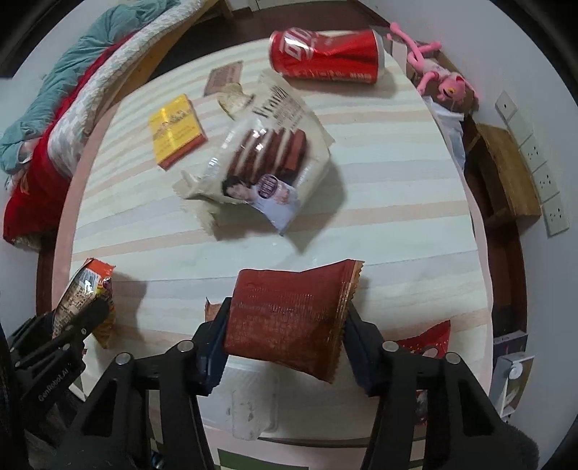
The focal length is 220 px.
1. Distance of the dark red foil wrapper near (292, 314) relative to the spot at (378, 348)?
The actual distance between the spot at (378, 348) and the dark red foil wrapper near (292, 314) is close to 1.5 inches.
2. I'm checking: the dark red foil wrapper near (292, 314) further than 2 inches from the camera?
Yes.
3. Distance of the spot at (378, 348) from the lens?
From where the picture was taken, the spot at (378, 348) is about 2.9 inches away.
4. Next, the distance between the spot at (153, 216) and the spot at (435, 410).
Taking depth into account, the spot at (153, 216) and the spot at (435, 410) are 9.8 inches apart.
5. Which one is deeper in the image, the spot at (345, 59) or the spot at (153, 216)?
Out of the spot at (153, 216) and the spot at (345, 59), the one further from the camera is the spot at (153, 216).
6. Along the viewing direction, how far away is the spot at (435, 410)?
The z-distance from the camera to the spot at (435, 410) is 1.9 inches.
